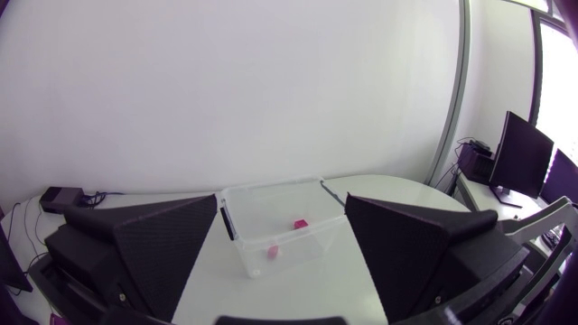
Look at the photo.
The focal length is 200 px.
**So which is further, the container at [237, 236] or the point at [144, 151]?**
point at [144, 151]

**So which is further, the point at [237, 99] or the point at [302, 318]?**
point at [237, 99]

**So which is further, the point at [177, 156] or the point at [225, 52]?**
point at [177, 156]

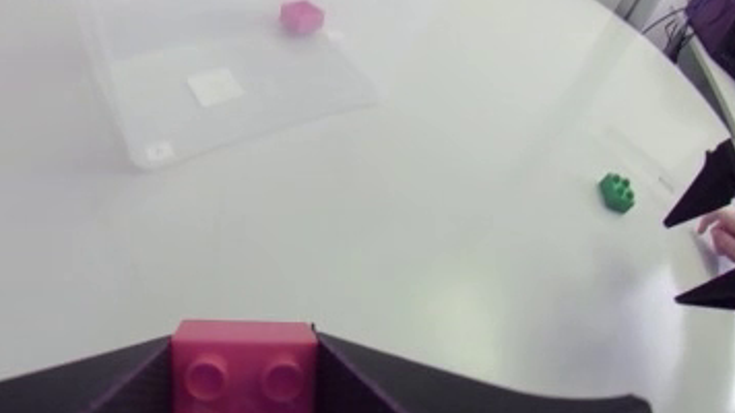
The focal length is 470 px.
**So which is further, the point at [257, 224] or the red brick at [244, 393]?**
point at [257, 224]

**So which is further, the point at [38, 275] or the point at [52, 166]?**
point at [52, 166]

**So which is further, the point at [69, 203] or the point at [42, 52]?**
point at [42, 52]

